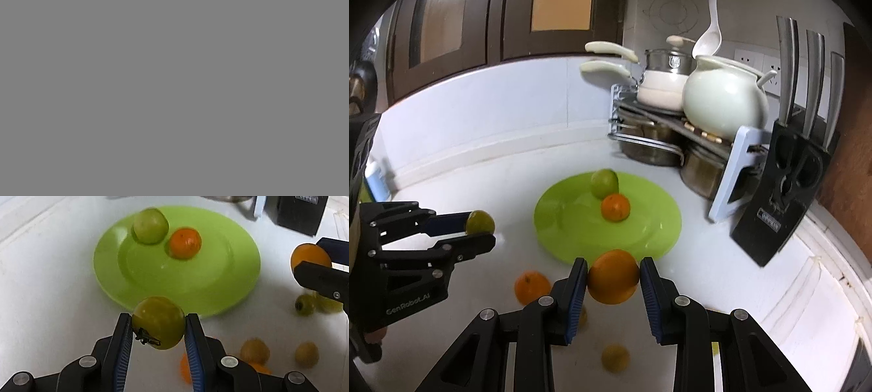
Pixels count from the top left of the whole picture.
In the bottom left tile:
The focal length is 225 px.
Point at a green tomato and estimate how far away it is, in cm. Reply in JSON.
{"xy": [159, 322], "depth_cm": 10.8}
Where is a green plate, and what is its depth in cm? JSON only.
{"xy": [238, 278], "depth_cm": 26.3}
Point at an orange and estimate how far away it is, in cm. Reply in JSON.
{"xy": [307, 254], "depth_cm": 13.9}
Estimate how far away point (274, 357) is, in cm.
19.5
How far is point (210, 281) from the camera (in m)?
0.272
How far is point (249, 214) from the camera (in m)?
0.397
